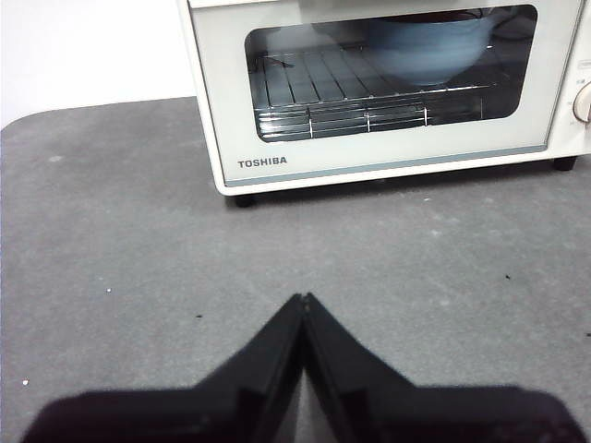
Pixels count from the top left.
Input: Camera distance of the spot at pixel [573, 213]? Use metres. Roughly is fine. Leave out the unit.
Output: 0.35
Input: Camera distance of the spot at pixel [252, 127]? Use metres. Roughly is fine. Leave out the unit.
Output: 0.34
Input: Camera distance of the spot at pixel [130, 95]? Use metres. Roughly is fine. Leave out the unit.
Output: 0.67
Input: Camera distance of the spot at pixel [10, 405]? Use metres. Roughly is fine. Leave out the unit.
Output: 0.23
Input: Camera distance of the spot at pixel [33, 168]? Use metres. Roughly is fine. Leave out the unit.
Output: 0.49
